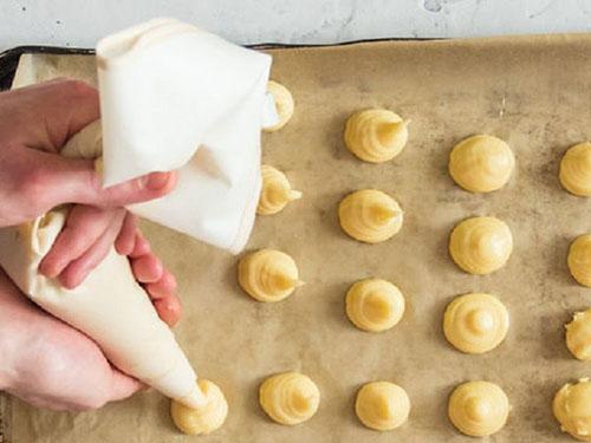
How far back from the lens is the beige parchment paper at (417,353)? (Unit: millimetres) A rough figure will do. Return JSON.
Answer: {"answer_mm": 1028}
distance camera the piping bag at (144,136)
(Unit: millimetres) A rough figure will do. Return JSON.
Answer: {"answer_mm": 761}
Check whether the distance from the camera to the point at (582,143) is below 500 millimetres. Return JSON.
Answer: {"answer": false}
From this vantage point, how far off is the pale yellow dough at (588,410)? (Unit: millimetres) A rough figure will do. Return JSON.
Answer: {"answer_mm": 997}
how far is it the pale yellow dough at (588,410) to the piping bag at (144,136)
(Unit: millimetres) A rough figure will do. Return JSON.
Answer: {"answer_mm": 363}
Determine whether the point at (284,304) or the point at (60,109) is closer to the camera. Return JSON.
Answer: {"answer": "point at (60,109)"}
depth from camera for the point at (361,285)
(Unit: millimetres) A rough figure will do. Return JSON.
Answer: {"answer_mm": 1018}
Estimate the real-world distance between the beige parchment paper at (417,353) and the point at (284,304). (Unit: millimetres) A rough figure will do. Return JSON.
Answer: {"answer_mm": 85}
